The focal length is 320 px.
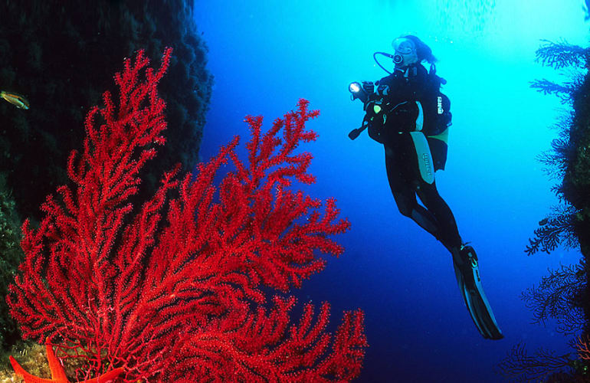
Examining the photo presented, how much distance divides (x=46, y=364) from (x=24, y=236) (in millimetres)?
1006

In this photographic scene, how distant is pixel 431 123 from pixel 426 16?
99.6 feet

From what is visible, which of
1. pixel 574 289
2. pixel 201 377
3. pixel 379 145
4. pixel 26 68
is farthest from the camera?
pixel 379 145

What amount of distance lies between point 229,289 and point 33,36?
372cm

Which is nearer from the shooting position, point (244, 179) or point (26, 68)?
point (244, 179)

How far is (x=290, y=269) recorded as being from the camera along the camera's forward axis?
230cm

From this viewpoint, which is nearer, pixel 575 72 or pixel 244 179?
pixel 244 179

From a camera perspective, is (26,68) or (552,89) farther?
(552,89)

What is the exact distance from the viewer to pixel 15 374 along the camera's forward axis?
2117mm

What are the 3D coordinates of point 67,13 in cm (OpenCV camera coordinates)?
(-282, -221, 396)

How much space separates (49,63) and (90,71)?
43cm

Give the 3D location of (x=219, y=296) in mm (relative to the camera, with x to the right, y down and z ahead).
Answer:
(-546, 757, 2309)

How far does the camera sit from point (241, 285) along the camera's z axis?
2307mm

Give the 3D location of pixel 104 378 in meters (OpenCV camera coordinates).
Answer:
(-1.12, 1.10, 1.88)

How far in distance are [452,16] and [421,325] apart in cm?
2867

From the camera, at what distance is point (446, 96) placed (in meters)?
4.70

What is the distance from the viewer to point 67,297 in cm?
234

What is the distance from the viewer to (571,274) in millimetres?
4758

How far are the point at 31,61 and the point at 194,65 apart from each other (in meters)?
2.69

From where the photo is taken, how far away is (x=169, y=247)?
2379 mm

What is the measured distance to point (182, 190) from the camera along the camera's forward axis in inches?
98.0

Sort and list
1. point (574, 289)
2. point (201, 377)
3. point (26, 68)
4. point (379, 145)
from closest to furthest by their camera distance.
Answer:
point (201, 377) < point (26, 68) < point (574, 289) < point (379, 145)

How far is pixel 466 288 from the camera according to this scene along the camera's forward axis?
4.04 meters
